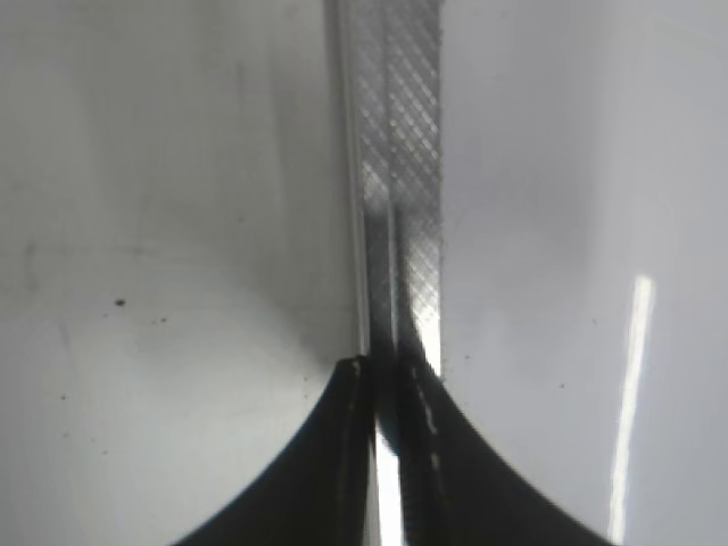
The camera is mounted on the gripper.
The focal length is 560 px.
### how far is it the surface at [379, 528] to the surface at [300, 234]
Answer in m. A rough figure will do.
0.07 m

### Quick one: depth of the surface at [158, 173] in m? A rough figure will do.
0.10 m

### Distance of the surface at [379, 528] from the lens in m? A rough figure will do.
0.13 m

### Distance of the surface at [564, 225] from camera < 0.07 m? (yes/no)
no

### What is the distance between the camera and the surface at [176, 360] in m? A rough figure will do.
0.12 m

### Give the depth of the surface at [106, 98] relative to the camera. Answer in m. A rough figure will do.
0.10 m

### So how far away from us is the surface at [448, 248] in this picture in m? A rough figure will do.
0.11 m

### How far off is the surface at [300, 234] from whoever took this picture in m? A rough figure will do.
0.11 m

